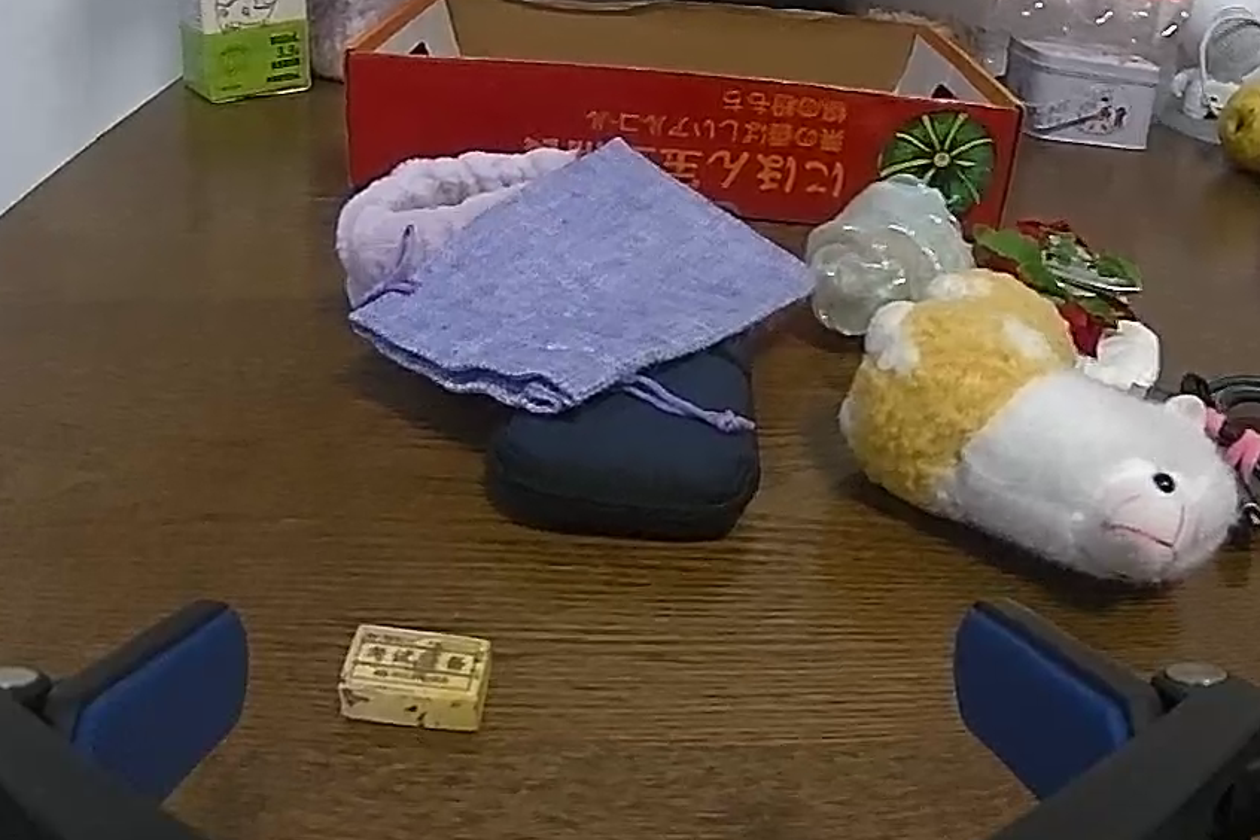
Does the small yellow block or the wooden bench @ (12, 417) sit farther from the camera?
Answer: the wooden bench
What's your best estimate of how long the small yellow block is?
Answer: about 0.033 meters
